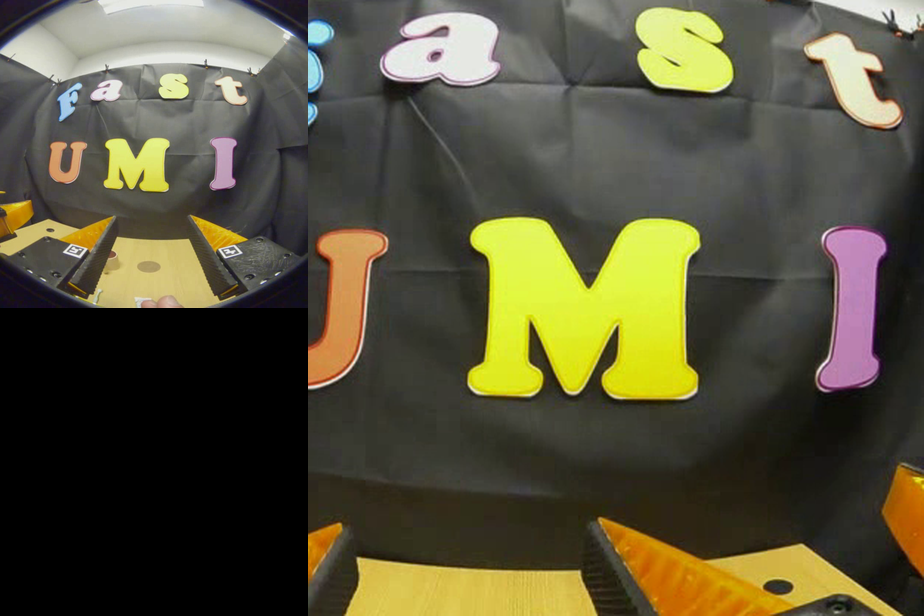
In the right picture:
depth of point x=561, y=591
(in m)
Estimated at 0.573 m.

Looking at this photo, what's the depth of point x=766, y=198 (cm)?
About 81.2 cm from the camera.

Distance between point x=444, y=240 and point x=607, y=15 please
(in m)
It's about 0.621 m.

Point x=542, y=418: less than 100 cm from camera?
yes

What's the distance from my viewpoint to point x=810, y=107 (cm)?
Approximately 88.1 cm.

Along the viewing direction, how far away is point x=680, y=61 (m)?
The camera is 0.817 m from point x=680, y=61.

